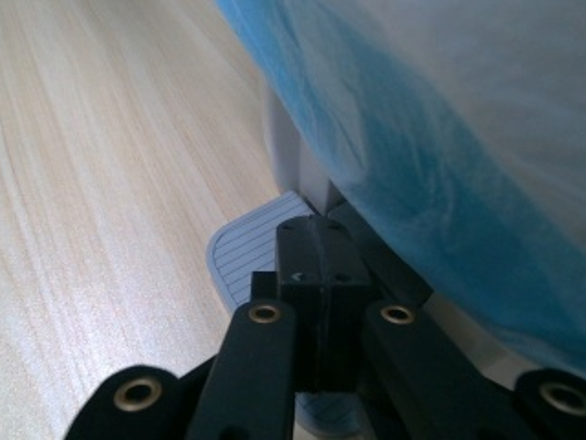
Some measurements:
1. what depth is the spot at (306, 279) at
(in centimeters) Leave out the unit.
7.5
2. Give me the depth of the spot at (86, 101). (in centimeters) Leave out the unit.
17.1
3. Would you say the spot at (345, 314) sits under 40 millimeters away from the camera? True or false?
false
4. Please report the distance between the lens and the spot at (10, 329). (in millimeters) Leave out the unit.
111
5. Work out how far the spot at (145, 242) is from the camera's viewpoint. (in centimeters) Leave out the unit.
13.0
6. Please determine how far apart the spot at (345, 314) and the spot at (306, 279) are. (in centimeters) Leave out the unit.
0.9
